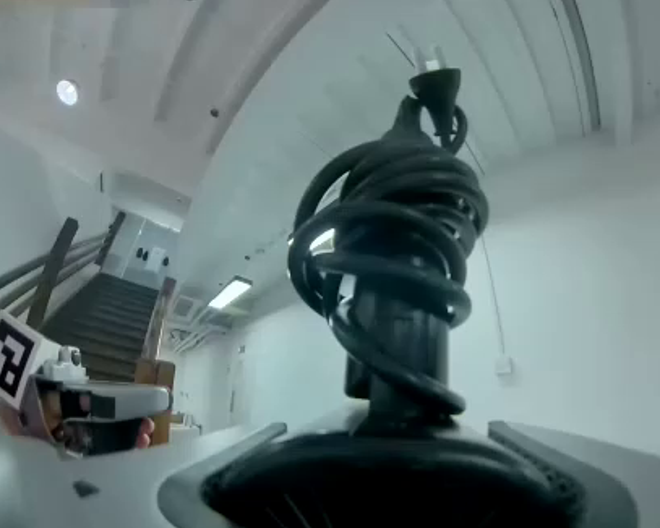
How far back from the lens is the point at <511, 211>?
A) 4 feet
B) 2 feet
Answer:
A
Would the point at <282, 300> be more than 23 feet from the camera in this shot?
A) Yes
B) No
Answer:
B
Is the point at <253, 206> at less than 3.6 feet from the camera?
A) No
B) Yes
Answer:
A
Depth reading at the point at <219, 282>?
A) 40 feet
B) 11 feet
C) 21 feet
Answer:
B
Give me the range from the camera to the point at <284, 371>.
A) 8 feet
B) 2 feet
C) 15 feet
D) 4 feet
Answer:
A
